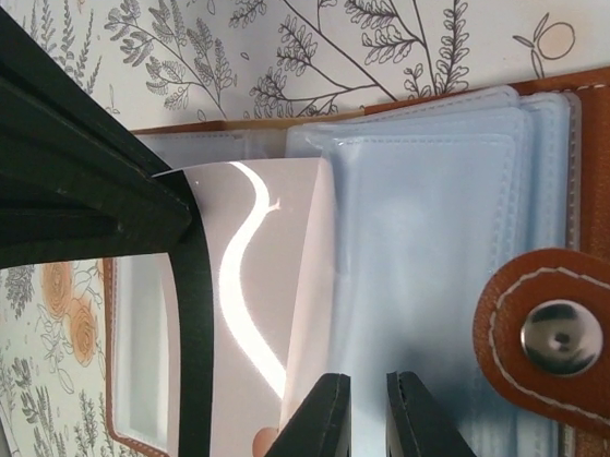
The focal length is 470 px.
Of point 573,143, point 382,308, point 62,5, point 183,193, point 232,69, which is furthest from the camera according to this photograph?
point 62,5

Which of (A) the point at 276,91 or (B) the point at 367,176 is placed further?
(A) the point at 276,91

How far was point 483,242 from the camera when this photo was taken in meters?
0.09

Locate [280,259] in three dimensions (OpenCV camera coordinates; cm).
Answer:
(-0.5, 0.7, 11.6)

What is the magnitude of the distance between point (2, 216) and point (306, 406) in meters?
0.08

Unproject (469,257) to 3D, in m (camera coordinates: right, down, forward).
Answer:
(0.032, 0.006, 0.087)

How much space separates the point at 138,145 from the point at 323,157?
0.04 meters

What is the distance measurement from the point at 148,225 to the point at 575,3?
0.10 m

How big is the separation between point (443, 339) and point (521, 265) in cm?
3.4

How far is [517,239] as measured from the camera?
8.1 cm

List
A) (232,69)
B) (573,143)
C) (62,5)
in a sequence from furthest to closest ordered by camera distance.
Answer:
(62,5) > (232,69) > (573,143)

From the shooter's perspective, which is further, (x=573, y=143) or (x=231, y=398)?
(x=231, y=398)

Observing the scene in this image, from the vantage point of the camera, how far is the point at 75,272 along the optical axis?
0.24 m

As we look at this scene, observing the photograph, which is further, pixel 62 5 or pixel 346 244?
pixel 62 5

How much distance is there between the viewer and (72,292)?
239mm

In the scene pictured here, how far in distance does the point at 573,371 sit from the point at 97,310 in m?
0.20

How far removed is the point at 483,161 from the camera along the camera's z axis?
0.279 feet

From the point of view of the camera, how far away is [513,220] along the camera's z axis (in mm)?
81

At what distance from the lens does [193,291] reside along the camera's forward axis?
131mm

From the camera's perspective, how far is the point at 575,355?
0.06 metres

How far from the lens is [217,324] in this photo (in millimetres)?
128

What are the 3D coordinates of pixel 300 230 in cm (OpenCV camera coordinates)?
(-0.1, 0.0, 11.2)

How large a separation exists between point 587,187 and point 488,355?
0.119 feet
